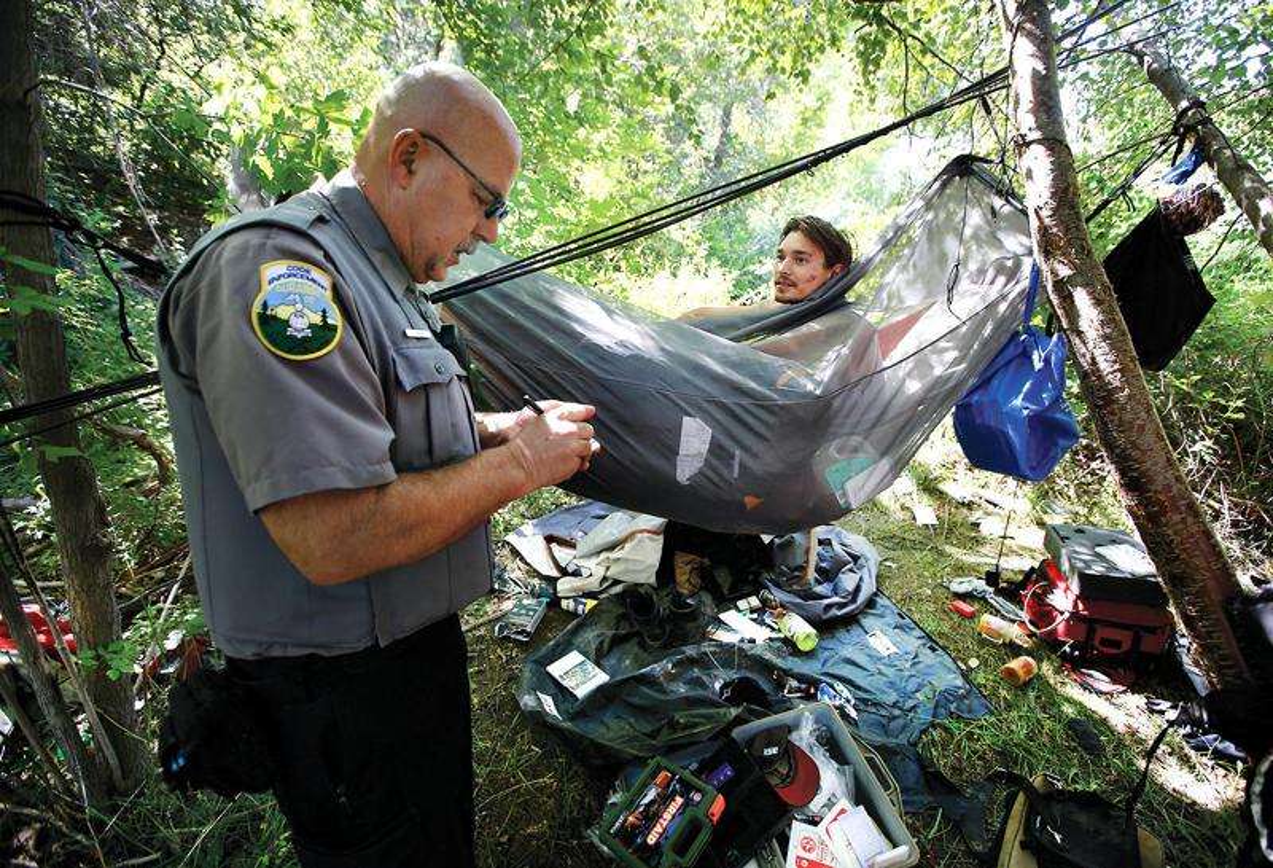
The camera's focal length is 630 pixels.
What's the span of the red container near x=1095, y=620 along its longest direction? Answer in a sentence. Measured along its longest side, the red container near x=1095, y=620 is about 0.51 metres.
The blue tote bag near x=1019, y=405 and the red container near x=1095, y=620: which one is nearer to the camera? Answer in a sentence. Of the blue tote bag near x=1019, y=405 and the red container near x=1095, y=620, the camera is closer to the blue tote bag.
Length of the blue tote bag near x=1019, y=405? Answer in a sentence. Tip to tip, the blue tote bag near x=1019, y=405 measures about 0.52 metres.
